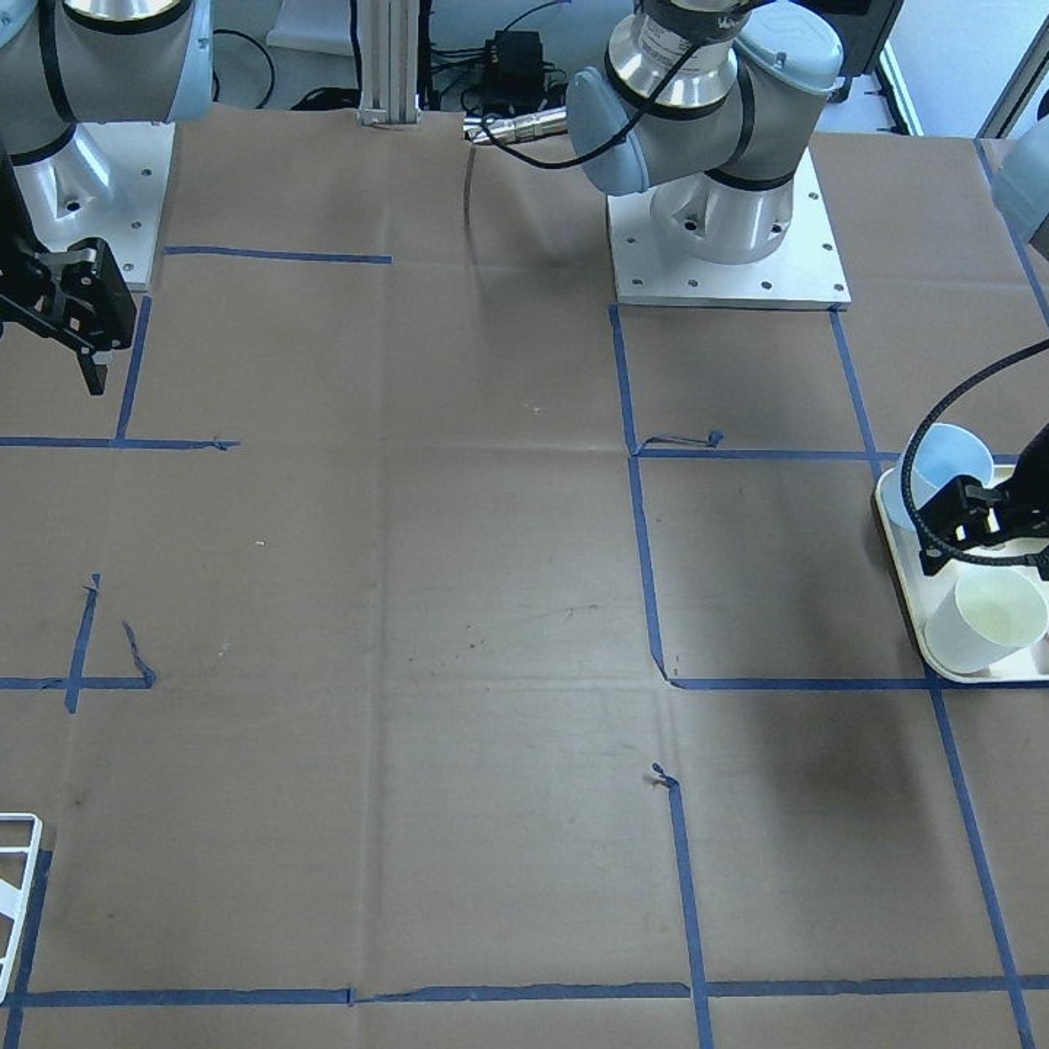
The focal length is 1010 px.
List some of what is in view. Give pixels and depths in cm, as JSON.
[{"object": "aluminium frame post", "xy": [389, 28], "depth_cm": 108.8}]
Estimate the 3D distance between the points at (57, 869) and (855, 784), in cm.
63.4
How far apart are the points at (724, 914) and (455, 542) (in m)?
0.380
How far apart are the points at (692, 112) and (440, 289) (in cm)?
31.9
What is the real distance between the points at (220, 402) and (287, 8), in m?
1.766
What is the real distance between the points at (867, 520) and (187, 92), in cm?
75.1
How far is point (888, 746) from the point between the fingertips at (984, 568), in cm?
17.1
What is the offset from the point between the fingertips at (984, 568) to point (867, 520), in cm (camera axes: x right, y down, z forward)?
-2.0, -3.9, 17.4
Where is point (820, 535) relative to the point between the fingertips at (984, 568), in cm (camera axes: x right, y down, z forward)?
-6.6, -2.5, 16.7
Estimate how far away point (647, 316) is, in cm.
108.1
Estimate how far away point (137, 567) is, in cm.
89.8
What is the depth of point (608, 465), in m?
0.980
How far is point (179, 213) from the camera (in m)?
1.108
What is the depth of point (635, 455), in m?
0.984
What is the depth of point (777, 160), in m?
1.002
